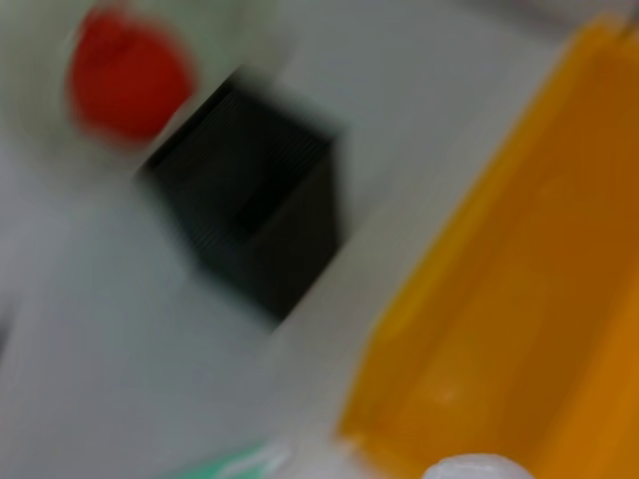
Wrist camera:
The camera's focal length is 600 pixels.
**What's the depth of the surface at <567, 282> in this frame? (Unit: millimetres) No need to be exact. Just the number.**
379

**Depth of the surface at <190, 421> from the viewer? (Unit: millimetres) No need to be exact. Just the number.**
355

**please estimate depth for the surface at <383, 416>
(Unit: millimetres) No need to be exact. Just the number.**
347

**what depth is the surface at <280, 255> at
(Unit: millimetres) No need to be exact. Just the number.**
326

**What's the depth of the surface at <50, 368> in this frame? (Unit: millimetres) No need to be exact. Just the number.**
377

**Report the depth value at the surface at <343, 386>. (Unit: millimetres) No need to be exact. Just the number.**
358

